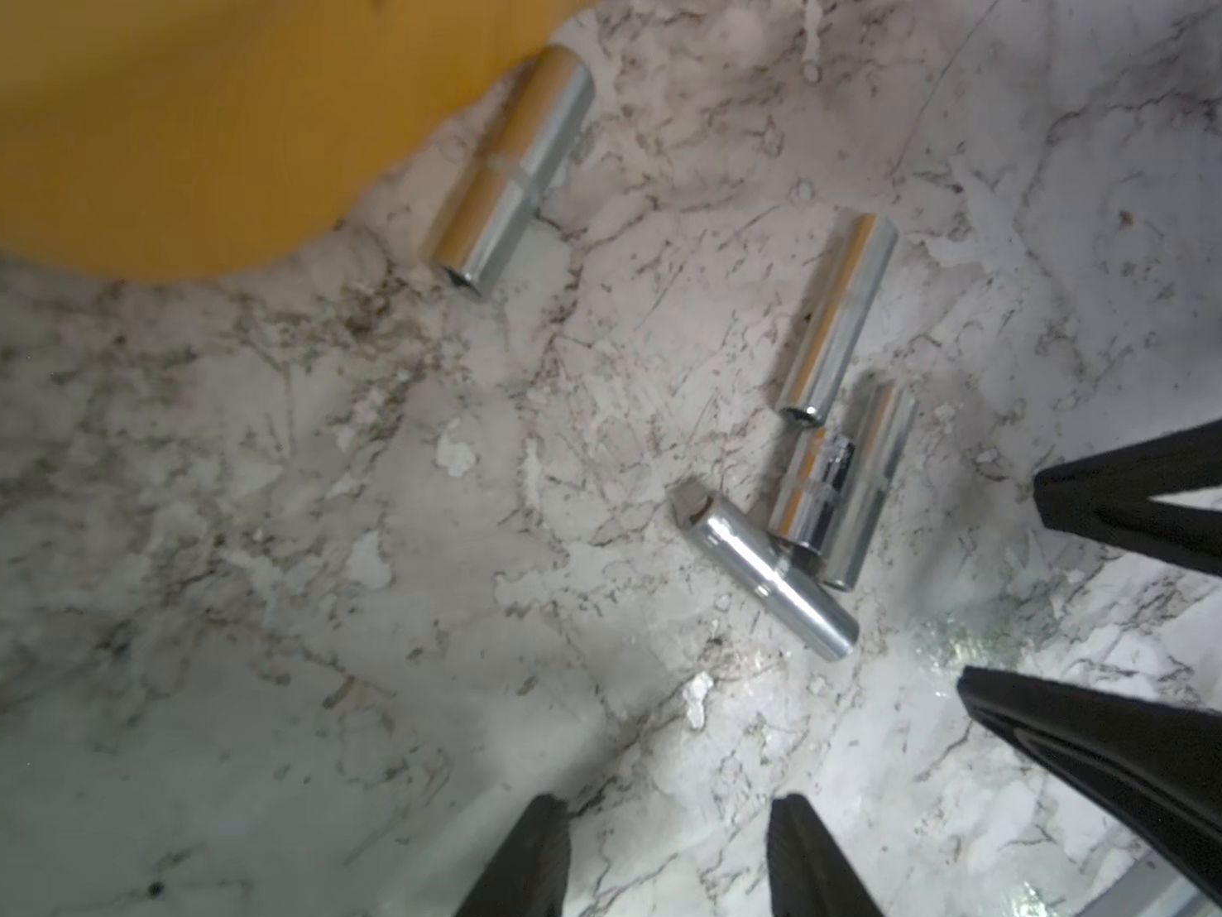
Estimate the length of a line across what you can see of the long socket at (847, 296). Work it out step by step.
Physical size ≈ 4.6 cm
Opposite edges: (798, 421), (879, 216)
Apparent size = √((879 - 798)² + (421 - 216)²) = 220 px
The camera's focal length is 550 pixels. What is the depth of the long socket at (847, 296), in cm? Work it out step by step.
Depth = focal length × physical size / apparent size = 550 × 4.6 / 220 = 11.5 cm
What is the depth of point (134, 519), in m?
0.091
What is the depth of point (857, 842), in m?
0.136
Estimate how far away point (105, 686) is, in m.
0.090
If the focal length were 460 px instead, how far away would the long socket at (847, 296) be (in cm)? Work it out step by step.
Depth = focal length × physical size / apparent size = 460 × 4.6 / 220 = 9.6 cm
